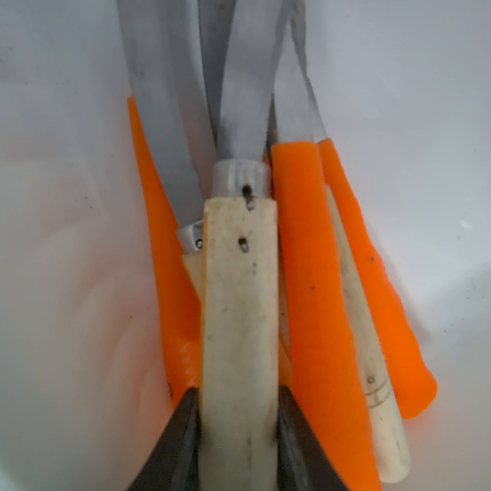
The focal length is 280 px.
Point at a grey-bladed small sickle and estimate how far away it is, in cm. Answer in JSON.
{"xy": [142, 58], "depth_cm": 8.2}
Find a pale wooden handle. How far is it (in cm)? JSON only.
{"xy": [390, 440], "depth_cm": 11.6}
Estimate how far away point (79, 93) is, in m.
0.093
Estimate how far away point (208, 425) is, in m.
0.072
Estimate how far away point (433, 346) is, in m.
0.173
